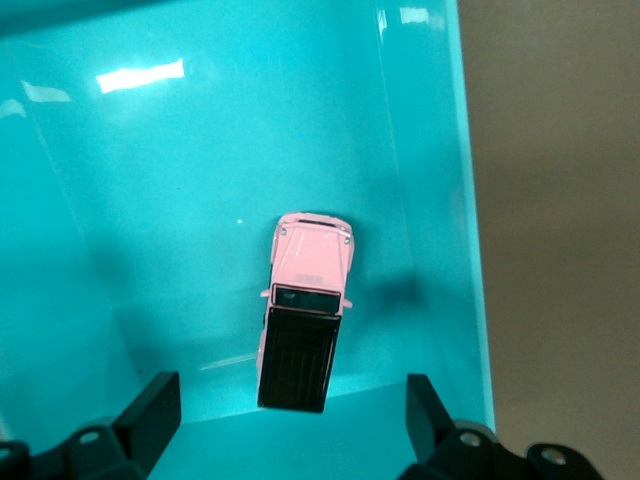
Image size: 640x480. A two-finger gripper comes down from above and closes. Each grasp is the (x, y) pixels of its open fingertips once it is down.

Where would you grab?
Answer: [[245, 301], [362, 311]]

